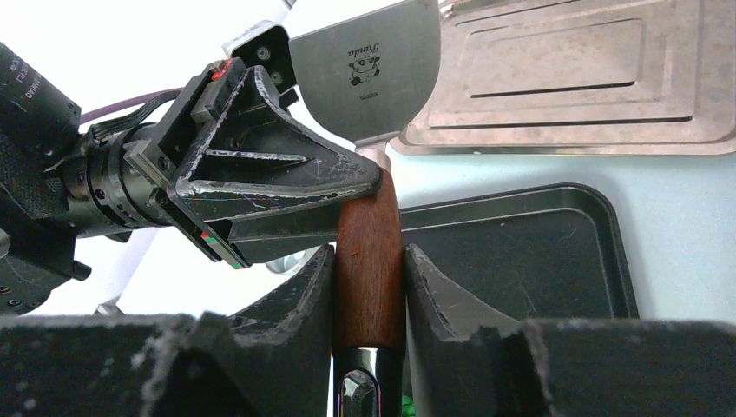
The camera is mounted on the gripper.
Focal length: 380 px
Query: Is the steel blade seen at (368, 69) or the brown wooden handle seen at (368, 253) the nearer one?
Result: The brown wooden handle, by the look of it.
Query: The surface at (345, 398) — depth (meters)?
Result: The depth is 0.104 m.
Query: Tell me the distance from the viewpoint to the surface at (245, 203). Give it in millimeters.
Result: Approximately 151 mm.
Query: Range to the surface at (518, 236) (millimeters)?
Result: It's roughly 358 mm from the lens.
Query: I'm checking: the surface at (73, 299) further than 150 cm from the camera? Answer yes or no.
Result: No
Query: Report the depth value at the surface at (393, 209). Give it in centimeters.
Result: Estimated at 14.2 cm.
